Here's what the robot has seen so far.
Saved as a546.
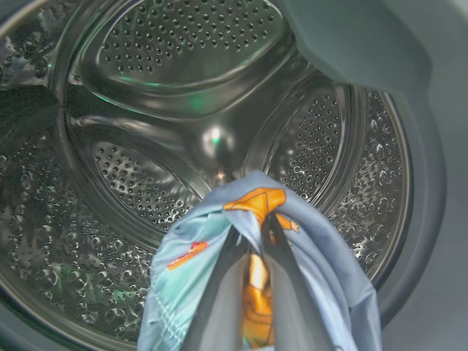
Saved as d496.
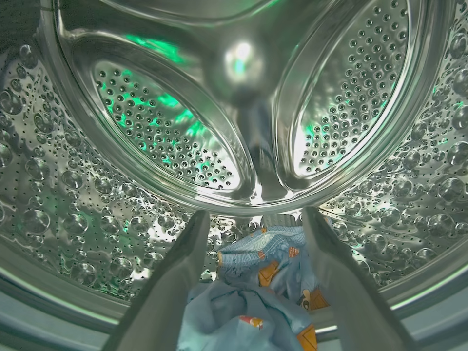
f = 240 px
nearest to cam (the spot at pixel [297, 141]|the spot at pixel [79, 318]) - The spot at pixel [79, 318].
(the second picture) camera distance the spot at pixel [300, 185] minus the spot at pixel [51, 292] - 18.9 cm.
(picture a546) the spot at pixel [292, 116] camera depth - 35.1 cm.
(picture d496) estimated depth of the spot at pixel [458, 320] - 9.7 cm.
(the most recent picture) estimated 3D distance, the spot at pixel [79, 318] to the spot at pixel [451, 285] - 22.6 cm.
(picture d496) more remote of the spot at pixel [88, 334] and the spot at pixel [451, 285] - The spot at pixel [88, 334].
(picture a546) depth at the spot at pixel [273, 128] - 35.7 cm.
